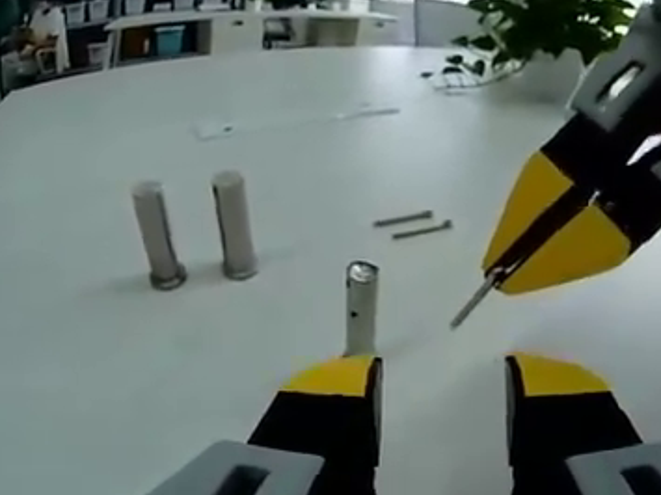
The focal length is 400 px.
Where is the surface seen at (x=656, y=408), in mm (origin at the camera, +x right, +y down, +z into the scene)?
(166, 100, 149)

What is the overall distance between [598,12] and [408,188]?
0.616 m

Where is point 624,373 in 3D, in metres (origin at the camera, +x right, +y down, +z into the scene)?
(0.160, 0.081, 0.173)

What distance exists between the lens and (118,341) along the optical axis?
0.201 meters

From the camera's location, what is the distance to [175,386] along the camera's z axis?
0.182 metres

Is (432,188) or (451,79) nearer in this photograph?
(432,188)

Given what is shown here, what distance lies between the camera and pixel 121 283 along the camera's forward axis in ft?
0.783

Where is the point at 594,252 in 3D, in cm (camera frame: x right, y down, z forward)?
(8.3, 0.4, 10.6)

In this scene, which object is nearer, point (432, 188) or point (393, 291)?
point (393, 291)

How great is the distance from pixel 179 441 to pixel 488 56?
0.805 meters

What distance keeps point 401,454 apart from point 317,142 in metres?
0.357

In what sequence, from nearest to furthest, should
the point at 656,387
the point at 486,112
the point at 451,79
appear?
the point at 656,387 < the point at 486,112 < the point at 451,79

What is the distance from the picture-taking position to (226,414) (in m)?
0.172

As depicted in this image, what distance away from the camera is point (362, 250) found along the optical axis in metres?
0.278

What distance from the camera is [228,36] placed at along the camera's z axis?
249.7 centimetres

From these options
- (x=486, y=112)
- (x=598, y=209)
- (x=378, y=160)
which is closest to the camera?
(x=598, y=209)

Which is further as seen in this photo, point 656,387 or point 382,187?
point 382,187

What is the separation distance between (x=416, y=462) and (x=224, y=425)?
86 millimetres

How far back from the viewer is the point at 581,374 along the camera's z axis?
0.272ft

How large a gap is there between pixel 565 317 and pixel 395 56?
101.1 cm

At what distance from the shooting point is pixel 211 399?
7.03 inches

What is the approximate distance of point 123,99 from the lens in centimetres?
58.6

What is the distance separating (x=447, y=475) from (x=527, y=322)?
115mm
